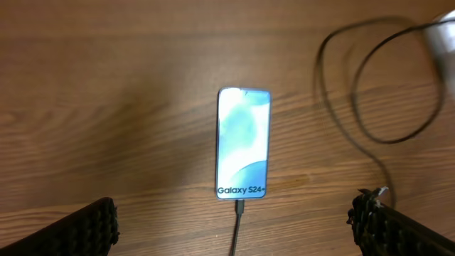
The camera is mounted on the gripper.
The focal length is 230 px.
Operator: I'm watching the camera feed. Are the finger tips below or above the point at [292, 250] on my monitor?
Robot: above
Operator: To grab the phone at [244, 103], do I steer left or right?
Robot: right
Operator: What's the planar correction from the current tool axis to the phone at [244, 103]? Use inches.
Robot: right by 0.9 in, then down by 1.6 in
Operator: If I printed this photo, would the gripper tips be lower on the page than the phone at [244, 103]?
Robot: yes
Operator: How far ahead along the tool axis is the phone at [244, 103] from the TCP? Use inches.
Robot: roughly 9.3 in
